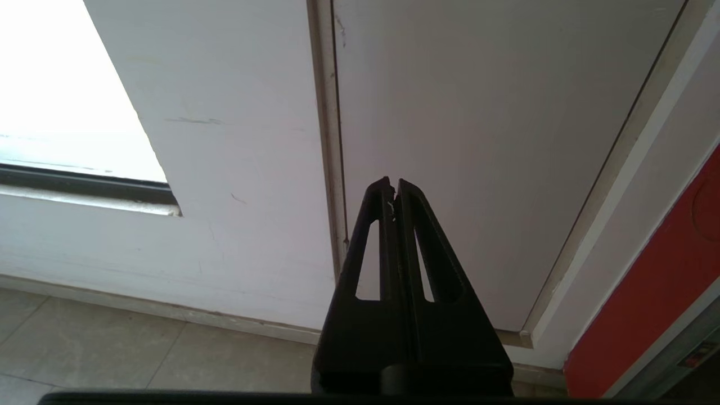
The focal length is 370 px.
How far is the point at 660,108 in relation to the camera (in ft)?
1.893

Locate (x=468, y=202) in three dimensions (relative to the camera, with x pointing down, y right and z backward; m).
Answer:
(-0.011, 0.228, -0.782)

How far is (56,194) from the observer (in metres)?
1.023

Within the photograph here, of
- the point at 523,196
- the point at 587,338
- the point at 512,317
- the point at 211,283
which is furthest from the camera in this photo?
the point at 211,283

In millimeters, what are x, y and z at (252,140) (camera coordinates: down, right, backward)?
(-136, -221, -752)

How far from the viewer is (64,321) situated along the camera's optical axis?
1.305m

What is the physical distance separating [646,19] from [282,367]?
1.208 meters

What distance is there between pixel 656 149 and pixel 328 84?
56.3 cm

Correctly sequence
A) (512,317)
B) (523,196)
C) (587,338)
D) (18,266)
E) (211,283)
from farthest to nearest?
(18,266) → (211,283) → (512,317) → (587,338) → (523,196)

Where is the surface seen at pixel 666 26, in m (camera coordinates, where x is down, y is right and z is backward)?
(-0.256, 0.431, -0.521)

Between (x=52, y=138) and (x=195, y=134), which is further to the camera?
(x=52, y=138)

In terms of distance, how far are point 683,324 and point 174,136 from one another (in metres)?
0.999

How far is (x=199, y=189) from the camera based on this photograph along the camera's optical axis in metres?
0.874

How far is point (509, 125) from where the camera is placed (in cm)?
65.7

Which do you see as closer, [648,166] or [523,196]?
[648,166]

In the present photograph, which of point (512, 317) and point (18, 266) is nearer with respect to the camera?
point (512, 317)

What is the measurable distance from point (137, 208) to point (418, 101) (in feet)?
2.577

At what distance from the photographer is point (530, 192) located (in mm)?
738

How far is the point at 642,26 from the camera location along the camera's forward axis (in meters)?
0.526

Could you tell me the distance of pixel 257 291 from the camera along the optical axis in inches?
43.79

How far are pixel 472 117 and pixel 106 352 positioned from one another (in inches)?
52.93

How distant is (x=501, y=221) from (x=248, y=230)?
1.980 ft

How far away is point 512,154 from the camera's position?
0.691 metres
